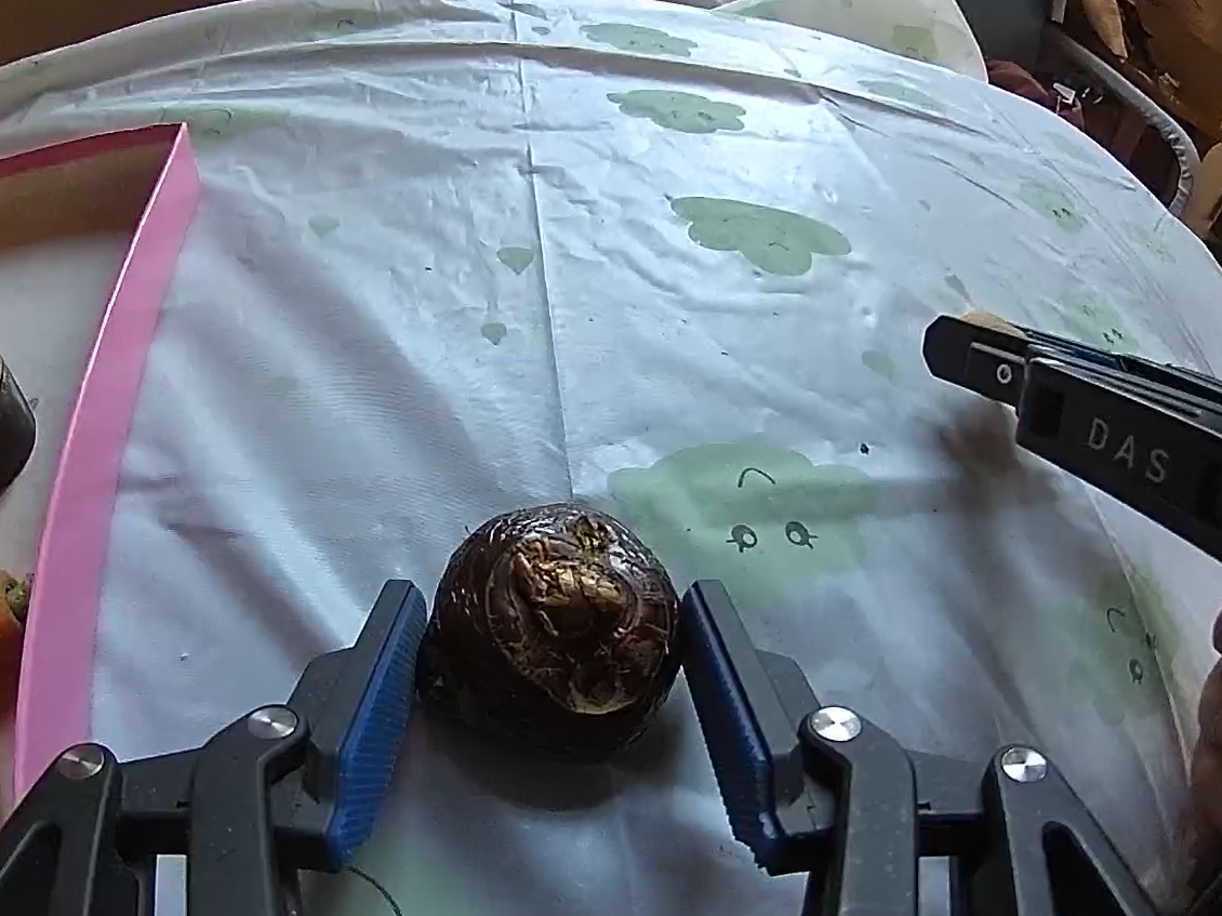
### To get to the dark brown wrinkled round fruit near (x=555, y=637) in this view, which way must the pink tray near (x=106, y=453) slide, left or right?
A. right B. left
A

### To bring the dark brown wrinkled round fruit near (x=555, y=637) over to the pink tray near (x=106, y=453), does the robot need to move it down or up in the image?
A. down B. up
B

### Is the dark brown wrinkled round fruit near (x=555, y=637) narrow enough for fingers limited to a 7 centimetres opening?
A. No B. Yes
B

